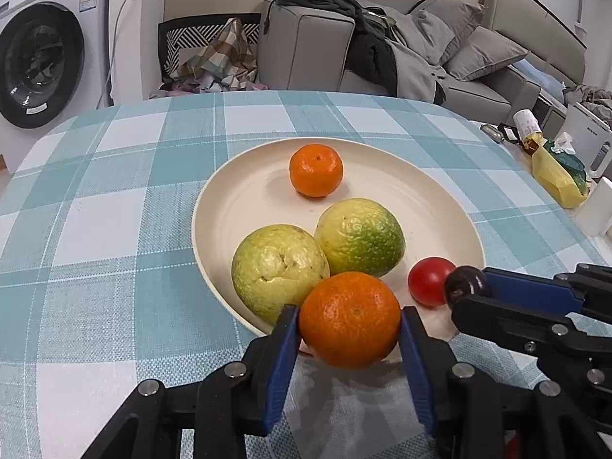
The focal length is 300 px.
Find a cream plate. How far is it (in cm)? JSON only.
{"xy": [241, 203], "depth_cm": 20.5}
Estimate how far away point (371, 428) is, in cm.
12.8
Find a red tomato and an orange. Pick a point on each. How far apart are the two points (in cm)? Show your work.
Red tomato: pixel (430, 280), depth ≈ 16.9 cm
Orange: pixel (350, 318), depth ≈ 10.5 cm
Gap across the image ≈ 4.7 cm
Depth gap = 16.9 − 10.5 = 6.4 cm
Distance = √(gap across the image² + depth gap²) = √(4.7² + 6.4²) = 7.9 cm
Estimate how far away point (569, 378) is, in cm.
7.3
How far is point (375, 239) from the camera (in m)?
0.156
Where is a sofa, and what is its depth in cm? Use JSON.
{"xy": [474, 100], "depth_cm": 114.8}
